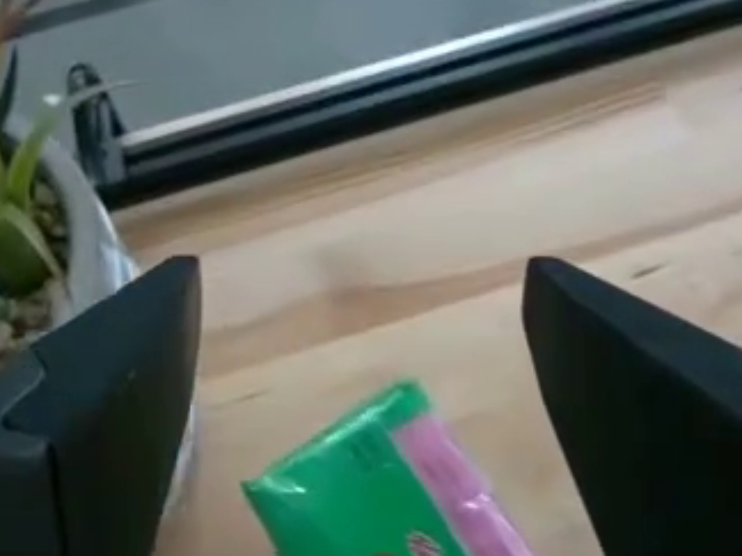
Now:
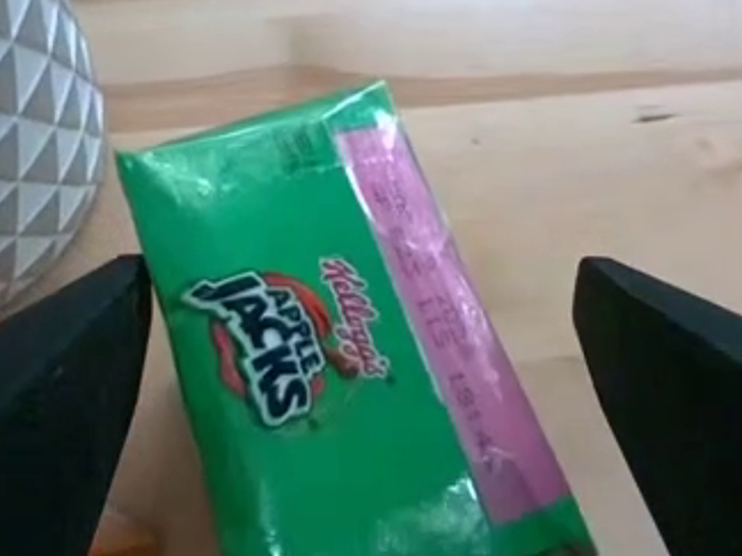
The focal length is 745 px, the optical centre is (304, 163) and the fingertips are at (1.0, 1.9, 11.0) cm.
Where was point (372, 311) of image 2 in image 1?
out of view
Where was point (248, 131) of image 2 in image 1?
[329, 441]
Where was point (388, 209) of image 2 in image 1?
[442, 484]
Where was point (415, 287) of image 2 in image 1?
[474, 539]
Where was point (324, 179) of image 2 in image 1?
[392, 472]
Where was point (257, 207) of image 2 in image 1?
[350, 504]
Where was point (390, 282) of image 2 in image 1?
[455, 540]
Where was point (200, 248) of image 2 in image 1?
[318, 545]
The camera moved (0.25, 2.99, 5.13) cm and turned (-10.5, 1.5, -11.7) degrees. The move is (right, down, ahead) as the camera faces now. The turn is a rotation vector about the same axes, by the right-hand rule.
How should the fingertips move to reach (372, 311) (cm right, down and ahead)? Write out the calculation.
Match in image 1: out of view, so can't triangulate
Estimated depth ≈ 9.7 cm
Right of the camera = (x − centre x) × depth / focal length = (372 − 304) × 9.7 / 745 = 0.9 cm
Down from the camera = (y − centre y) × depth / focal length = (311 − 163) × 9.7 / 745 = 1.9 cm
Offset = (right, down, depth) − fingertips = (0.9, 1.9, 9.7) − (1.0, 1.9, 11.0) = (-0.1, 0.0, -1.3) cm
Is that point where the fingertips would close? yes
